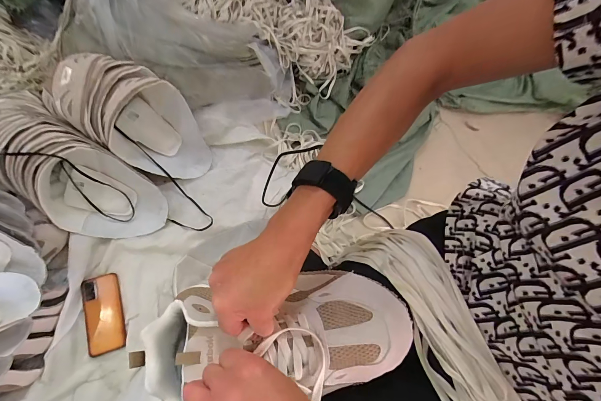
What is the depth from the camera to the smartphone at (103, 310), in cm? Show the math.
Opposite edges: (99, 276), (108, 353)
Actual span parallel to the image plane ≈ 17.0 cm
Apparent span = √((108 - 99)² + (353 - 276)²) = 78 px
Focal length ≈ 290 px
Depth = focal length · actual span / apparent span = 290 · 17.0 / 78 = 63.2 cm
